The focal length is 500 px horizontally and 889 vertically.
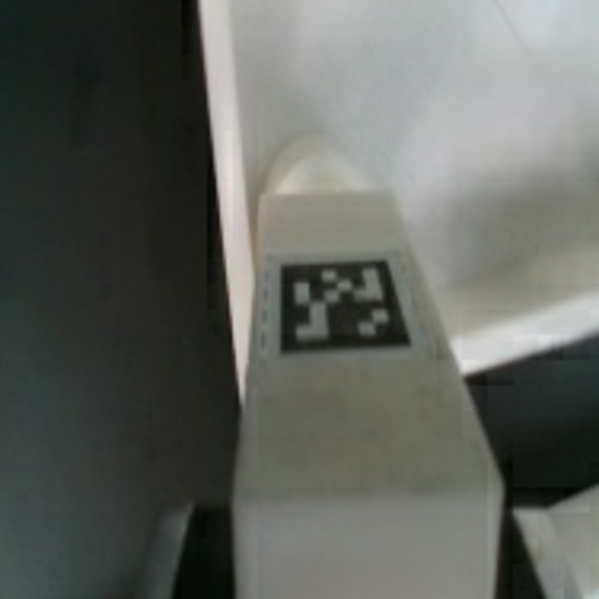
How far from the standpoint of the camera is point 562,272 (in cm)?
17.2

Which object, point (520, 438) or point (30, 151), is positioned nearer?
point (30, 151)

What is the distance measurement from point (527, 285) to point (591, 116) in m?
0.037

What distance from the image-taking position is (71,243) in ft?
0.497

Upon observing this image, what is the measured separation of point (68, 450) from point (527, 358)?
15.3 cm

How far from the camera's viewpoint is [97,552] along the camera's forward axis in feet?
0.548

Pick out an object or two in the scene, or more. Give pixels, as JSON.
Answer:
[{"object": "held leg", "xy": [352, 342]}]

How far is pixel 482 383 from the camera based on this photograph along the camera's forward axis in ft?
0.573

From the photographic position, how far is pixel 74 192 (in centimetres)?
14.9

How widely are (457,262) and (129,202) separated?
103mm

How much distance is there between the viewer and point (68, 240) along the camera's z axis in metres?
0.151

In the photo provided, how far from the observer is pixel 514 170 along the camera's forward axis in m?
0.165

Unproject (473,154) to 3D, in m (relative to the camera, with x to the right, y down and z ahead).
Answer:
(0.057, -0.027, 0.162)

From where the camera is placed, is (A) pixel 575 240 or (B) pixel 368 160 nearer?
(B) pixel 368 160

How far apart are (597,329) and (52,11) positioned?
0.185 m

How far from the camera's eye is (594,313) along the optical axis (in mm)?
175

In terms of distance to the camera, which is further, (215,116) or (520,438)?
(520,438)

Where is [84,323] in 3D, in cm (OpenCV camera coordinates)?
(-6.5, 0.4, 15.5)
